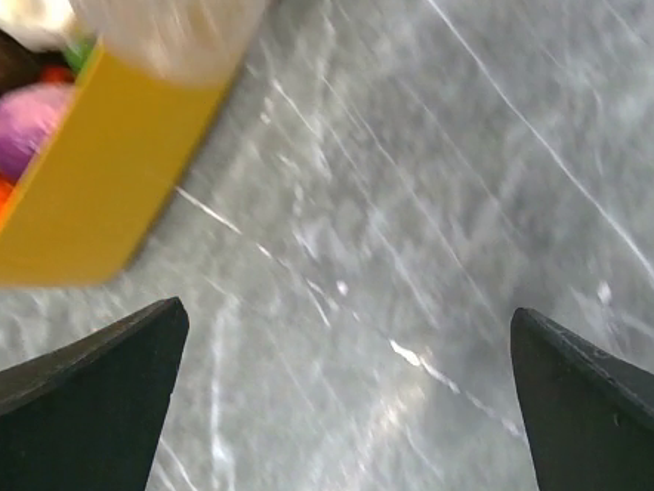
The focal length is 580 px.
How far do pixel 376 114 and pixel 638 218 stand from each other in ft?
0.518

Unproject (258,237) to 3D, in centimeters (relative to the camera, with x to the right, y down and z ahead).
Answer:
(-4.2, -0.5, 36.1)

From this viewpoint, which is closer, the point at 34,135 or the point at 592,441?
the point at 592,441

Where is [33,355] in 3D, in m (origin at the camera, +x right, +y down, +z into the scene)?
(-0.198, 0.075, 0.404)

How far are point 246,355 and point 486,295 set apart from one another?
146 mm

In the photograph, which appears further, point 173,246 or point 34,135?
point 173,246

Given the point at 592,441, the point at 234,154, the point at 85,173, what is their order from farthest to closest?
the point at 234,154 → the point at 85,173 → the point at 592,441

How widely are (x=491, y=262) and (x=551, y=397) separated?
19.9 centimetres

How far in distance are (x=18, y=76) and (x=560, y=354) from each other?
0.326 meters

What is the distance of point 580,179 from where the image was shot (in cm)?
30.1

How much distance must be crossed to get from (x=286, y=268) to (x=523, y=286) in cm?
13.8

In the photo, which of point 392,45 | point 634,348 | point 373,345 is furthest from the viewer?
point 392,45

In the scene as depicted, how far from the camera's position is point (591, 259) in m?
0.293

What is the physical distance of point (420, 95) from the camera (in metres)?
0.340

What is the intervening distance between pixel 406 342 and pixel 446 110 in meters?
0.136

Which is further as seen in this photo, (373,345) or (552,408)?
(373,345)

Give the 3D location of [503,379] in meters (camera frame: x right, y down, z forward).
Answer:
(0.093, 0.071, 0.298)

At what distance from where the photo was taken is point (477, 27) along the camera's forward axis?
1.100 feet

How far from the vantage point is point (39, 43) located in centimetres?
31.1

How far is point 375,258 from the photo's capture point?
13.13 inches

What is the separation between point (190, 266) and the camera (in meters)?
0.374

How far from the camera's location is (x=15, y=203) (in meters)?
0.272

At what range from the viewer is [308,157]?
1.177 ft
